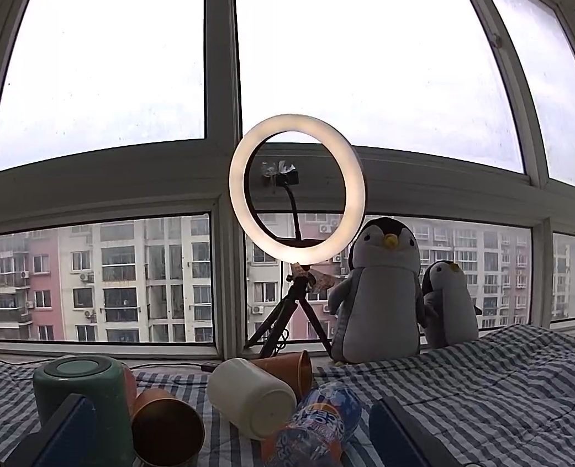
From the lens, the white cup seen at (251,405) is about 309 mm away.
The plastic bottle seen at (312,442) has a depth from the camera of 227 mm.
In camera coordinates, the tripod seen at (298,189) has a depth of 663 mm.
The copper cup seen at (167,434) lies at roughly 275 mm from the camera.
The estimated depth of the spot at pixel (169,442) from the camera is 271 mm.
The photo places the spot at pixel (353,287) at a depth of 657 mm.
